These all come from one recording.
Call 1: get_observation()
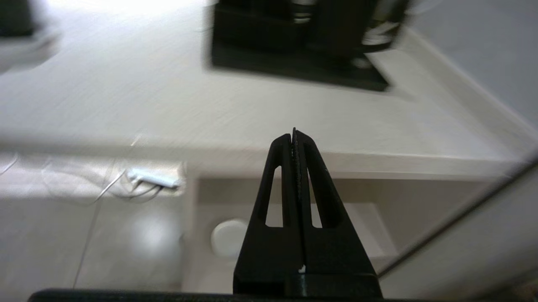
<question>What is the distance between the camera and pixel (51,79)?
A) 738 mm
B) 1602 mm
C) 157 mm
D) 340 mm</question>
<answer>D) 340 mm</answer>
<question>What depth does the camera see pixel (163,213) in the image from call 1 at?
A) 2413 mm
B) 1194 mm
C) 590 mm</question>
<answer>B) 1194 mm</answer>
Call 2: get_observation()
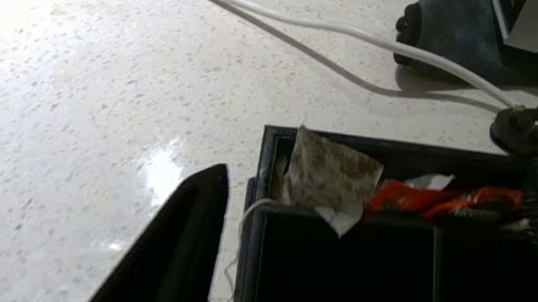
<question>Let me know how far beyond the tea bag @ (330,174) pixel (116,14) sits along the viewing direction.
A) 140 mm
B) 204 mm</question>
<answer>B) 204 mm</answer>
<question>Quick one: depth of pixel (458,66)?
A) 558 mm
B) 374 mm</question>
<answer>B) 374 mm</answer>
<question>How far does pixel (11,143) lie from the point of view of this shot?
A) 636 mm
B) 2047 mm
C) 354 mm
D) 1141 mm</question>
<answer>C) 354 mm</answer>
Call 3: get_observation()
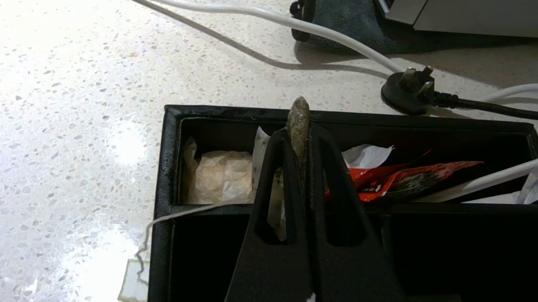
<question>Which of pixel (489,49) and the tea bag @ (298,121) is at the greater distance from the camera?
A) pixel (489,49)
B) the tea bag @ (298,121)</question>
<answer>A) pixel (489,49)</answer>
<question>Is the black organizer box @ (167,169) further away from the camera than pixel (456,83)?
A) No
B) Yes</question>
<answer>A) No</answer>
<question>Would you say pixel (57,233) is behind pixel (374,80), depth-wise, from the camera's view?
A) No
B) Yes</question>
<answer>A) No</answer>
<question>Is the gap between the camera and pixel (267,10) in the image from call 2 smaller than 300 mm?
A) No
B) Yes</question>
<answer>A) No</answer>
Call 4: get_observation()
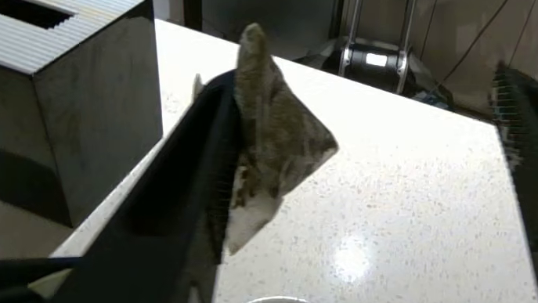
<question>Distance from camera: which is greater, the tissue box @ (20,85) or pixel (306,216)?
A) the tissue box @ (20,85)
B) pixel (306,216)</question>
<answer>B) pixel (306,216)</answer>
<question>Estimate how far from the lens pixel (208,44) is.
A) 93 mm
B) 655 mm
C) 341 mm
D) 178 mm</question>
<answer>B) 655 mm</answer>
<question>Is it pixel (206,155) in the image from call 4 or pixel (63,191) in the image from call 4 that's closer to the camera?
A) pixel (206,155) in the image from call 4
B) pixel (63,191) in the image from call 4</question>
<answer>A) pixel (206,155) in the image from call 4</answer>
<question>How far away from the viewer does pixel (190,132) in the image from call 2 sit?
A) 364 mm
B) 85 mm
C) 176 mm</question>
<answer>A) 364 mm</answer>
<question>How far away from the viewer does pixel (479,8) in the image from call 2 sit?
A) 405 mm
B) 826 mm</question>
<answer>A) 405 mm</answer>
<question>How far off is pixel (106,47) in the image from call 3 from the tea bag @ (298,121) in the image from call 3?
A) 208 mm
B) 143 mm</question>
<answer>A) 208 mm</answer>
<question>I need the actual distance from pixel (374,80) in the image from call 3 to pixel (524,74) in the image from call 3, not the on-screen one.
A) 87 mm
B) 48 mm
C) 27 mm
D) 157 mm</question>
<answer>D) 157 mm</answer>
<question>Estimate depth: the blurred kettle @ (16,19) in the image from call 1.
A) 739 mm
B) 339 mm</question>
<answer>B) 339 mm</answer>
